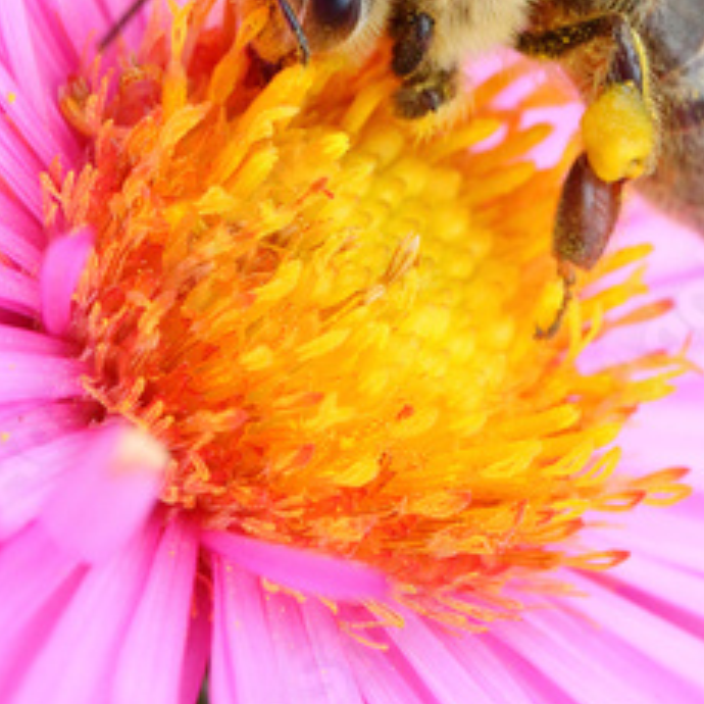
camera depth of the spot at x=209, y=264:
5.6 cm.
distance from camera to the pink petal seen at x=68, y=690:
4.7 cm.
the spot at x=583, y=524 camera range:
6.0 cm.
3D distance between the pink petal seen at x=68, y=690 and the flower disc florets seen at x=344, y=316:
1.2 cm.
